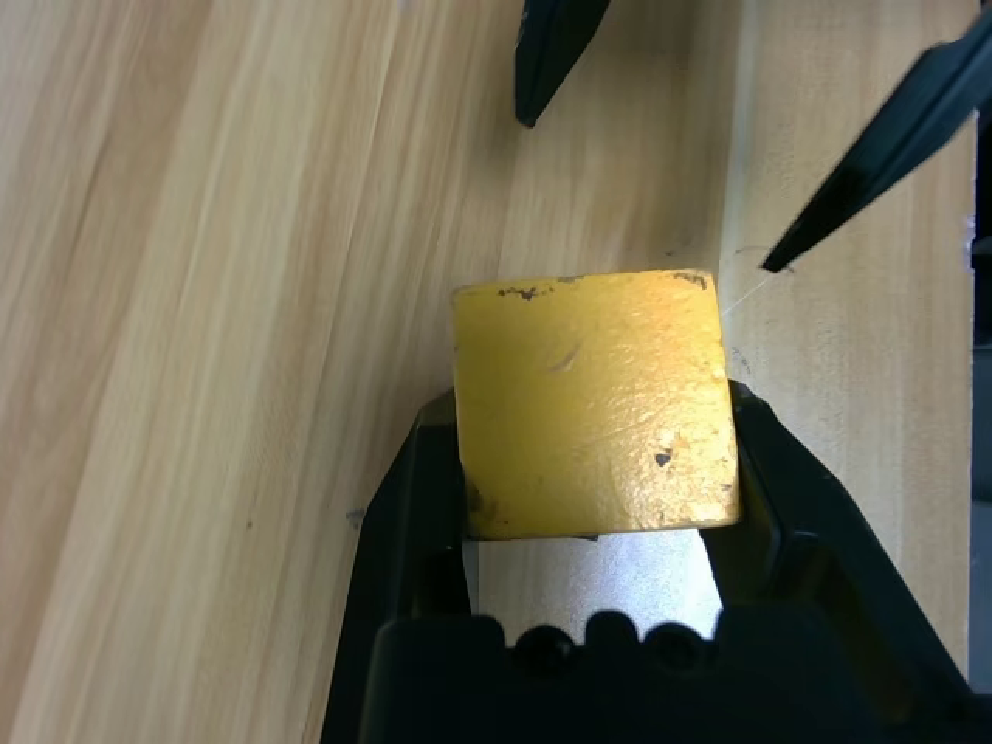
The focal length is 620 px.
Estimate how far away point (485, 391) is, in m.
0.101
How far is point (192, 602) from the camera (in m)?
0.208
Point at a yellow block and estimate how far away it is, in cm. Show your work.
Location: (594, 394)
Endpoints: (457, 414), (729, 395)
Apparent span = sqrt((729 - 457)^2 + (414 - 395)^2) = 273 px
Real span ≈ 4.4 cm
Distance = focal length * real span / apparent span = 620 * 4.4 / 273 = 10.0 cm
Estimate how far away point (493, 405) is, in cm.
10.0
